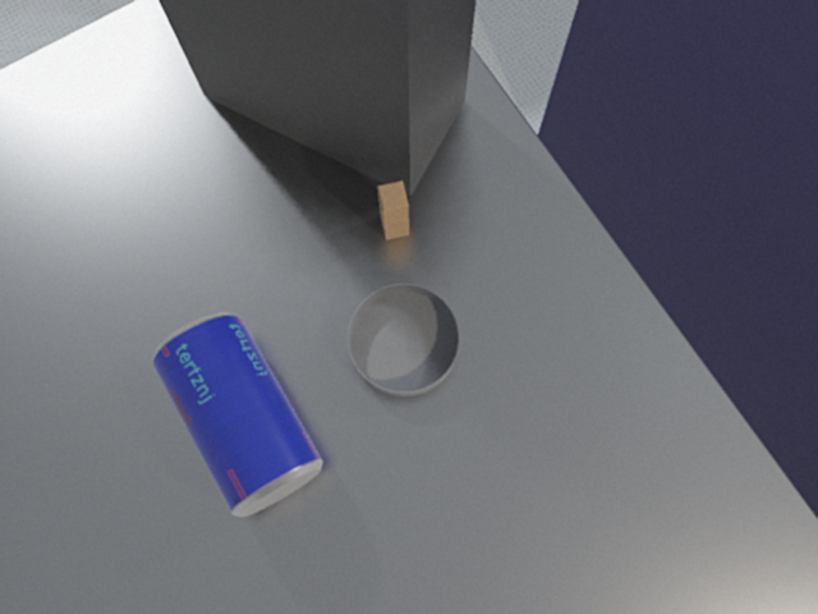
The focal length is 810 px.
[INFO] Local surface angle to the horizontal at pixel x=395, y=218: 90 degrees
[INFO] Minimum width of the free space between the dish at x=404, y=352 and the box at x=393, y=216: 4.1 cm
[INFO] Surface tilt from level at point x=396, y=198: 0 degrees
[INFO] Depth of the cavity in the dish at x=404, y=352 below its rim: 1.5 cm
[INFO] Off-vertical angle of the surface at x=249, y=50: 0 degrees
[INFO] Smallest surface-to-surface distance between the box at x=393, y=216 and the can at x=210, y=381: 12.0 cm
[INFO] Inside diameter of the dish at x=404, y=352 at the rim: 7.7 cm
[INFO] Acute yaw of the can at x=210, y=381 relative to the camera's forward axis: 30 degrees
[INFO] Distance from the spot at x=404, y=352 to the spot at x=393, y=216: 9.7 cm
